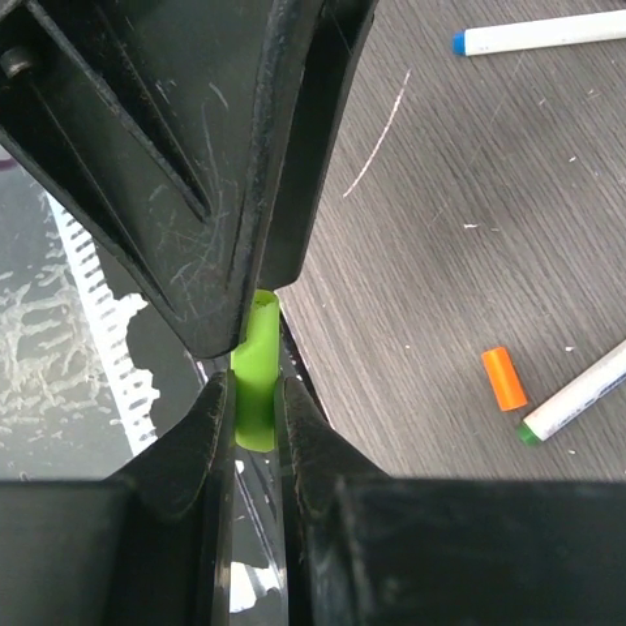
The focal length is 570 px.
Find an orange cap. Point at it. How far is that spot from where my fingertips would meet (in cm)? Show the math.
Where the fingertips would meet: at (254, 388), depth ≈ 14.9 cm
Orange cap: at (504, 378), depth ≈ 27.4 cm
Forward = object depth − fingertip depth = 27.4 − 14.9 = 12.5 cm
Right of the fingertips ≈ 11.9 cm
Down from the fingertips ≈ 1.1 cm
Total distance = √(forward² + right² + down²) = √(12.5² + 11.9² + 1.1²) = 17.3 cm
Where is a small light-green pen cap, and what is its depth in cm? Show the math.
Location: (256, 372)
Opposite edges: (251, 450), (258, 290)
Apparent size = √((258 − 251)² + (450 − 290)²) = 160 px
Actual size ≈ 4.1 cm
Distance = focal length × actual size / apparent size = 570 × 4.1 / 160 = 14.6 cm
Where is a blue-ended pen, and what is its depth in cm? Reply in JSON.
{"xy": [574, 28], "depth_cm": 27.7}
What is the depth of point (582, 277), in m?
0.272
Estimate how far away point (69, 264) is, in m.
0.402
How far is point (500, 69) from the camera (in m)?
0.297
